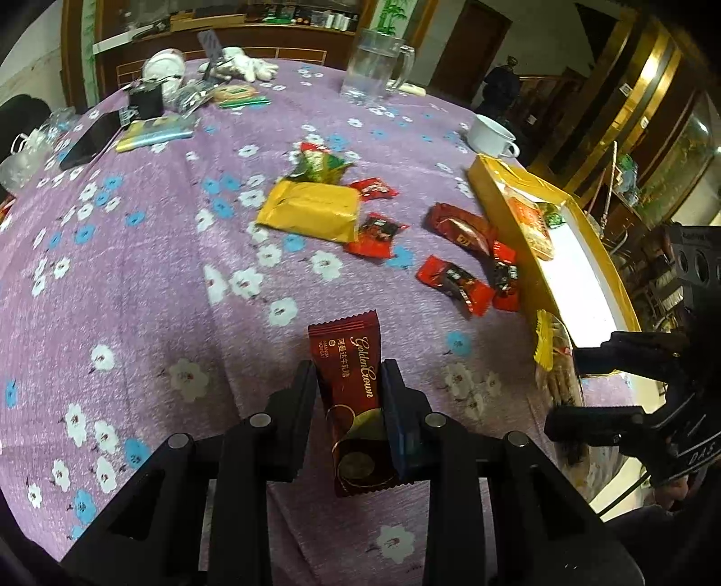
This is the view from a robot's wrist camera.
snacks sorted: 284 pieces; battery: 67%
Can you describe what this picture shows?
A black two-fingered gripper is at a dark red wrapped snack on a table with a flowered cloth, with more wrapped snacks, a yellow-sided box, a cup and a clear pitcher around it, and another gripper at the right.
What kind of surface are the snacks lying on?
They are on a table covered with a purple cloth with white and blue flowers.
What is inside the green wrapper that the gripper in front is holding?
The wrapper between that gripper's fingers is dark red, not green, and its contents can't be seen.
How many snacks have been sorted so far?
284 pieces
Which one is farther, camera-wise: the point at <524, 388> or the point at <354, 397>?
The point at <524, 388>.
